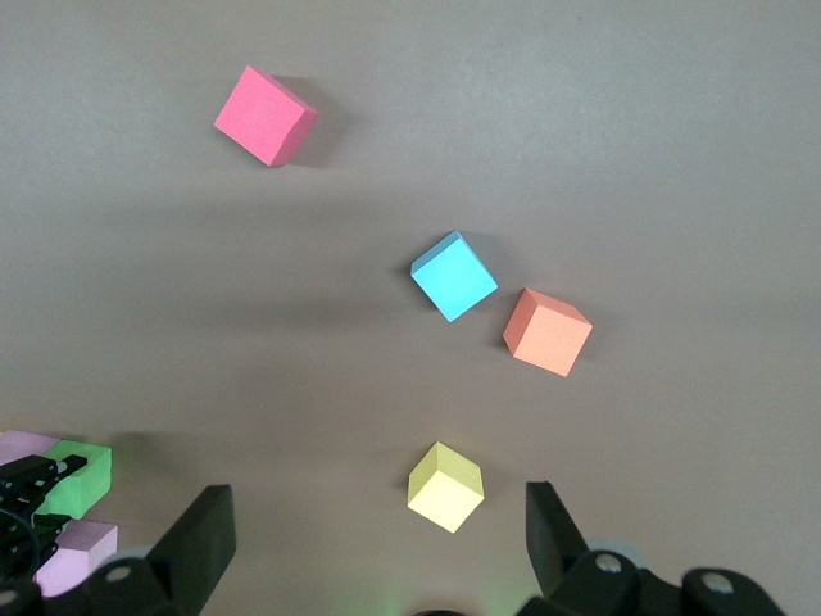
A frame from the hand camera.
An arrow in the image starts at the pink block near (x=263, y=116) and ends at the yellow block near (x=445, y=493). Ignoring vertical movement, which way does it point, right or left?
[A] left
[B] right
B
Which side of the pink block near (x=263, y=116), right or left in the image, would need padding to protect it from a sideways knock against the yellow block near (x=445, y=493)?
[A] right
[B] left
A
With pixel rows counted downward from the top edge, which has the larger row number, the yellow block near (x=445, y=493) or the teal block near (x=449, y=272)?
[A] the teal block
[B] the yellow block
B
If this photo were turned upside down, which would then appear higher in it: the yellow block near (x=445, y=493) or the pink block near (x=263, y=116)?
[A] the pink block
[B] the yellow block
B
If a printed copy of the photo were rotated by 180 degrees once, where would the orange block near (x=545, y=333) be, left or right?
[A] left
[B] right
A
